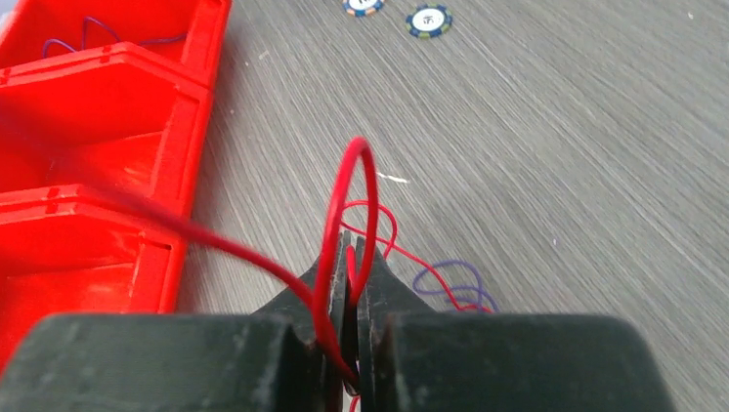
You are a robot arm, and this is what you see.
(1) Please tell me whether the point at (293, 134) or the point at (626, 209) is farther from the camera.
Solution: the point at (293, 134)
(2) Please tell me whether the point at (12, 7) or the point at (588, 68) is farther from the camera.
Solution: the point at (12, 7)
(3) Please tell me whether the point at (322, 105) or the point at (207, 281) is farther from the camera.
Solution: the point at (322, 105)
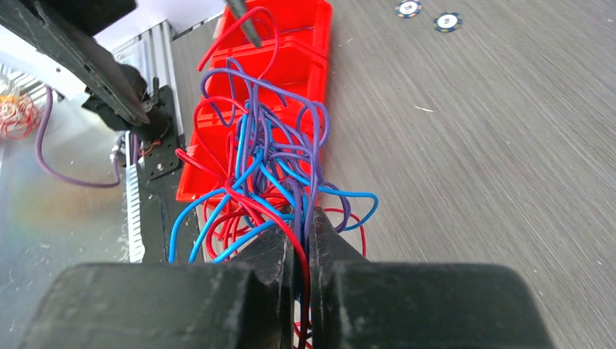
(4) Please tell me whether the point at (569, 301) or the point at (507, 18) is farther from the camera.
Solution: the point at (507, 18)
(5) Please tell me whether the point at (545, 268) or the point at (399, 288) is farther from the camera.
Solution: the point at (545, 268)
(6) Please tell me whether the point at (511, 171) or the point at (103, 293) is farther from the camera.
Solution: the point at (511, 171)
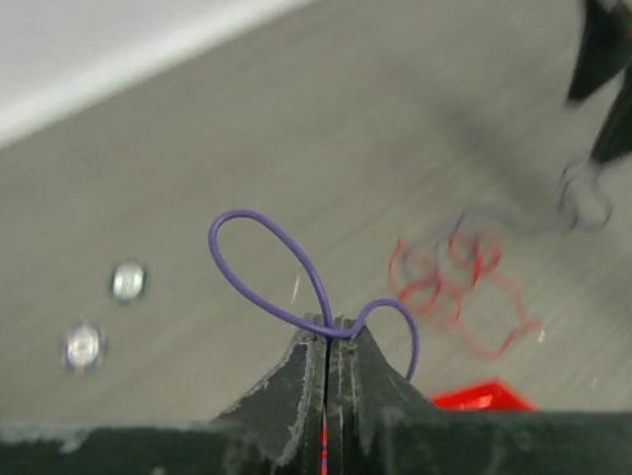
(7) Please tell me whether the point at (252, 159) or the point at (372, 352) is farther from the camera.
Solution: the point at (252, 159)
